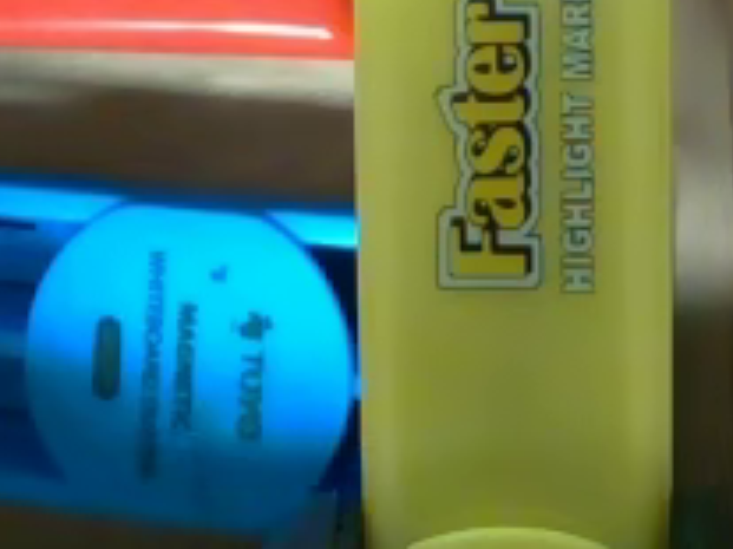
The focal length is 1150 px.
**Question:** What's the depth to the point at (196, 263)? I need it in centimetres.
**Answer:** Approximately 18.4 cm.

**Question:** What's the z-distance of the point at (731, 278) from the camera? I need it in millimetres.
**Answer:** About 189 mm from the camera.

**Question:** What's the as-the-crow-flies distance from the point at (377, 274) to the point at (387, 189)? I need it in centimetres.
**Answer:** Straight line: 0.6 cm.

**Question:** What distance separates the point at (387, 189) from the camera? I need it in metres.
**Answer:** I'd estimate 0.078 m.

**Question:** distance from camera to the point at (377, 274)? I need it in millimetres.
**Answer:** Depth: 79 mm.

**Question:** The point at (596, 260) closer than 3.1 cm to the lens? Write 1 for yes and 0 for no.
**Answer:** 0

